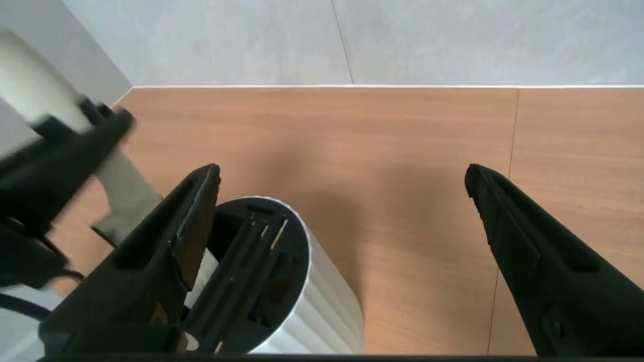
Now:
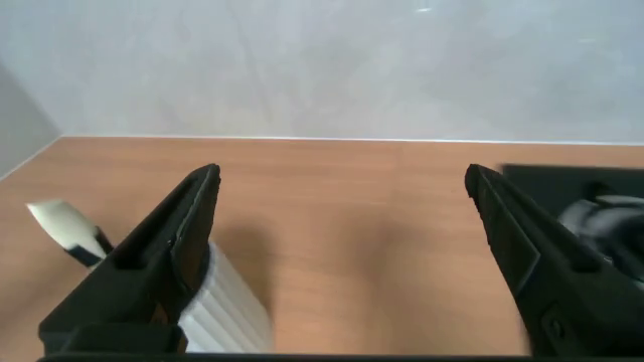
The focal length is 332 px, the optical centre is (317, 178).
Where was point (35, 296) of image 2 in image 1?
hidden
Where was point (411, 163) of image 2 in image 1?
[534, 118]
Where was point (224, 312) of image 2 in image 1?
[320, 318]
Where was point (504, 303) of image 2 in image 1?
out of view
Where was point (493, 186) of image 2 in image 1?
on the gripper
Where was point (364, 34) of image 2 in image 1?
out of view
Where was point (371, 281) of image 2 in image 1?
[488, 272]
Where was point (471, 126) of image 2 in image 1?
[631, 65]
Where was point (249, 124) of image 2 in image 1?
[323, 70]
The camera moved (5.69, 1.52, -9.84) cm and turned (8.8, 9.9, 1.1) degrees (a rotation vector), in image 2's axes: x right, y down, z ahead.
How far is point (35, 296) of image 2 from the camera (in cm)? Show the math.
Same point in image 1: hidden, so can't triangulate
Estimated depth ≈ 60.0 cm
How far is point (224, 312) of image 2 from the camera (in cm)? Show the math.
Same point in image 1: (320, 318)
Lens distortion: small
Without the rotation = (320, 318) rotated by (-8.8, -9.9, -1.1) degrees = (263, 386)
Disparity in y = 386 − 312 = 74 px
Pixels from centre = 386 − 178 = 208 px
Depth = (focal length × move down − pixels from centre × move ahead) ÷ disparity = (332 × 1.52 − 208 × (-9.84)) ÷ 74 = (504.64 − (-2046.72)) ÷ 74 = 2551.36 ÷ 74 = 34.5 cm
